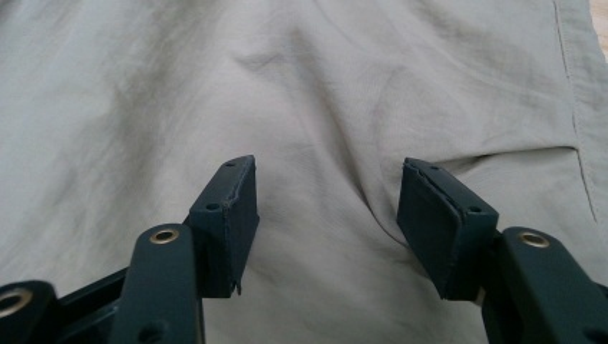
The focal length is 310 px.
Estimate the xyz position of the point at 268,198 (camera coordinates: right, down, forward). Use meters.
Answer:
(-0.017, 0.013, 0.155)

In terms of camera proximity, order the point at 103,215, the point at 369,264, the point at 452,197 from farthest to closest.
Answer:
the point at 103,215 > the point at 369,264 > the point at 452,197

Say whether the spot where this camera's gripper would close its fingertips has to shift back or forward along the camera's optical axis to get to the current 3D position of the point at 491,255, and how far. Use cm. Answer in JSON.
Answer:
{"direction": "back", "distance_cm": 3.9}

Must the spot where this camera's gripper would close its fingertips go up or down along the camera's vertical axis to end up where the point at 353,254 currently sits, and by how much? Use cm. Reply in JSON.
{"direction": "down", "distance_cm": 3.0}

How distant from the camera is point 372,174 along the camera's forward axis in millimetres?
153

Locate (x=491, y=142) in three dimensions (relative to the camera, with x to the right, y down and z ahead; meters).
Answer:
(0.096, -0.015, 0.158)

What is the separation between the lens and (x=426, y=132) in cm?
16.0

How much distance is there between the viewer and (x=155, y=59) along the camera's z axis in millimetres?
185

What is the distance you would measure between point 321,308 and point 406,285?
37 mm

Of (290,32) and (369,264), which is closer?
(369,264)

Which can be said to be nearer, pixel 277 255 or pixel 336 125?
pixel 277 255

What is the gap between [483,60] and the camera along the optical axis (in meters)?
0.174

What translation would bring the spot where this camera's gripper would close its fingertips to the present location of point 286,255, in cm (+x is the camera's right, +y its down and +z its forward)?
(-1.6, 3.0, 2.4)

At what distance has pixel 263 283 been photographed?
135mm

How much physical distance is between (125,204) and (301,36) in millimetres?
133

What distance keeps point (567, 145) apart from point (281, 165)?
14.2 centimetres

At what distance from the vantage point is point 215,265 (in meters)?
0.078

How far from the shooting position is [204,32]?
19.1 centimetres

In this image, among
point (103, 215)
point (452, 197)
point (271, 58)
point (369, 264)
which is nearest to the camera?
point (452, 197)

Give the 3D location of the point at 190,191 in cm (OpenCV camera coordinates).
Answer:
(-5.8, 1.0, 16.1)

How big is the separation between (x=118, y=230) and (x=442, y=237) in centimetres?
15.1

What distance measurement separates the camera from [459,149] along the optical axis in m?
0.155

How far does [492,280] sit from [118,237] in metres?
0.160

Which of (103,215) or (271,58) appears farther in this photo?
(271,58)

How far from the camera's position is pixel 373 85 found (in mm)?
169

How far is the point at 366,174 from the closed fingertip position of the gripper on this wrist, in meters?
0.047

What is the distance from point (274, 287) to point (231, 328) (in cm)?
2.4
